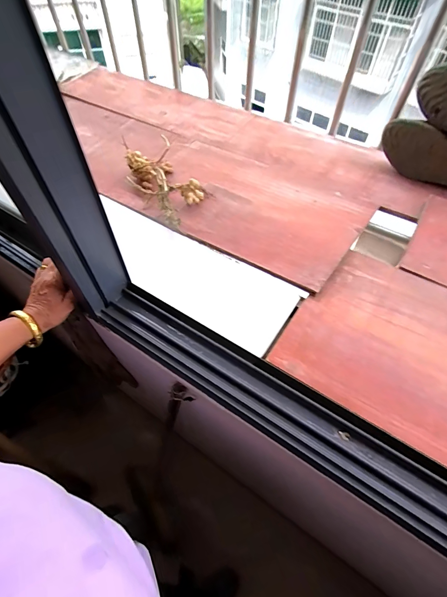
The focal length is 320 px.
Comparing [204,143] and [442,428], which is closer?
[442,428]

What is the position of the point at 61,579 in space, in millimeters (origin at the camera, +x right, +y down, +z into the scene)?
(-106, 182, 190)

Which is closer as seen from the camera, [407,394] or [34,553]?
[34,553]

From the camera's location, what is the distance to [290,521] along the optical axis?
4.140ft

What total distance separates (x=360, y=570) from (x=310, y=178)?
4.166 feet

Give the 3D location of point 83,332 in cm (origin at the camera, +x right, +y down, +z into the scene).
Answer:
(-26.2, 6.4, 56.6)

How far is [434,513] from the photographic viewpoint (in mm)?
374

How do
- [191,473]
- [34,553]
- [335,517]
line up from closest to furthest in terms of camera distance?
[34,553] < [335,517] < [191,473]

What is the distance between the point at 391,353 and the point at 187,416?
1.20 m

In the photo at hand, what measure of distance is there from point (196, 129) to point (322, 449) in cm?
74.2

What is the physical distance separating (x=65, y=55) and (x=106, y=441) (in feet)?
4.11

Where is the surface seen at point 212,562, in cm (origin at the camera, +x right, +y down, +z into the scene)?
(-5.3, 110.0, 127.7)

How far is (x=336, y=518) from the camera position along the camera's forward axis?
3.893ft

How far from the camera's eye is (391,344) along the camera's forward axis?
18.82 inches

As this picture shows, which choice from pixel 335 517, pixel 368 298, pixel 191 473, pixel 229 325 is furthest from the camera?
pixel 191 473

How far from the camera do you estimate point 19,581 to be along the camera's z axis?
175mm

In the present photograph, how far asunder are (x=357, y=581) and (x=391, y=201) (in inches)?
48.25

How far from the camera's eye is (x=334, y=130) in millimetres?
785

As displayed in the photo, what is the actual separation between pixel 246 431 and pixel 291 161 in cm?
113.6

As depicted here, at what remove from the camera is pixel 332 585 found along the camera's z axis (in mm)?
1098

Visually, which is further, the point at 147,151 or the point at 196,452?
the point at 196,452

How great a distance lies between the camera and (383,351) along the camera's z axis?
471 millimetres

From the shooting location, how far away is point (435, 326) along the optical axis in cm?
49.6
